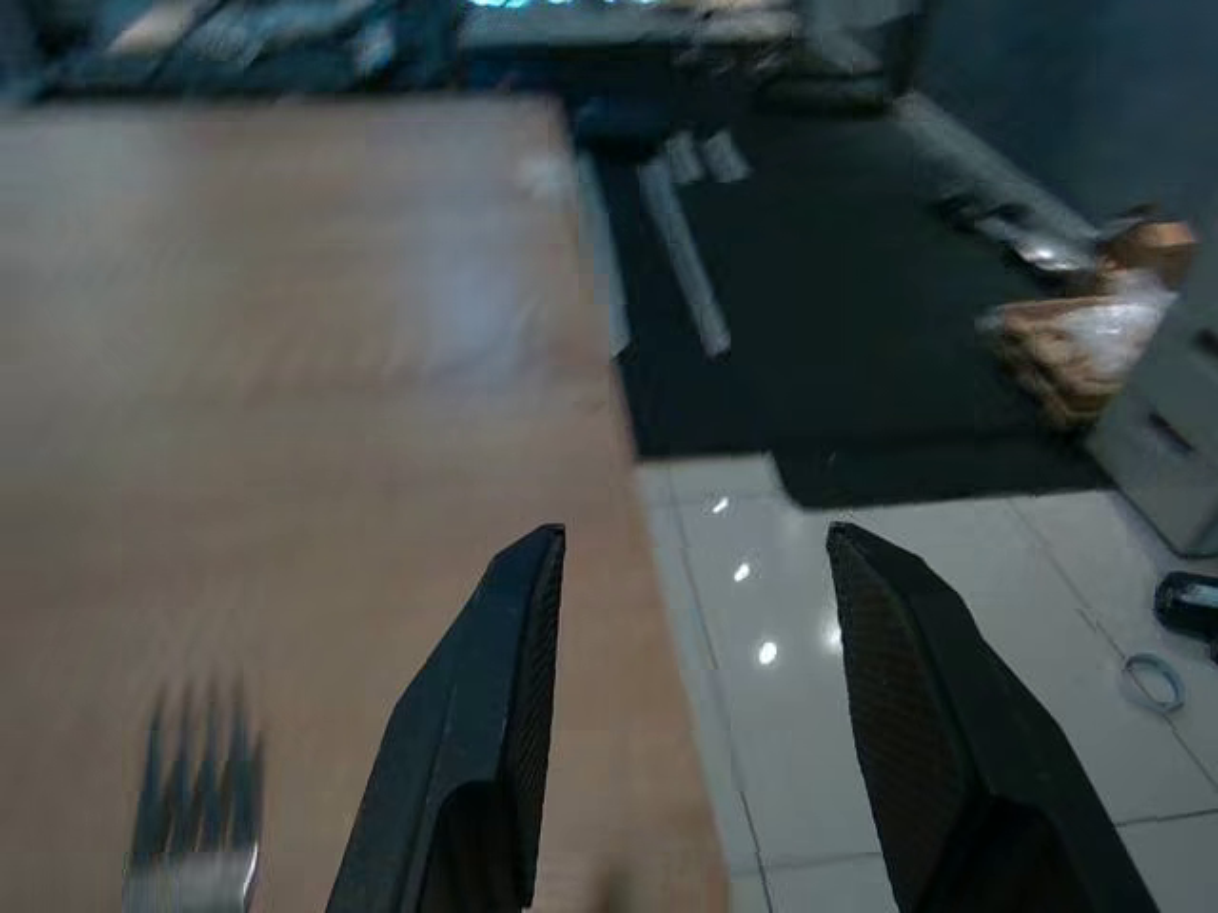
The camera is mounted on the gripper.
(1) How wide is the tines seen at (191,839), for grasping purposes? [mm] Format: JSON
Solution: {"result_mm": 24}
